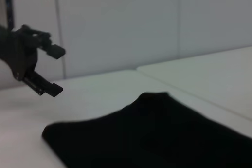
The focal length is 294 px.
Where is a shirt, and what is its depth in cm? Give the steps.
Location: (171, 139)
Endpoints: (42, 135), (243, 135)
Span in the image = 243 - 42 = 201 px
Physical span: about 31.7 cm
Depth = focal length * physical span / span in the image = 294 * 31.7 / 201 = 46.4 cm
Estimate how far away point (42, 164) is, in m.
0.40
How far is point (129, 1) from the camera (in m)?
0.84
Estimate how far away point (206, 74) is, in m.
0.80
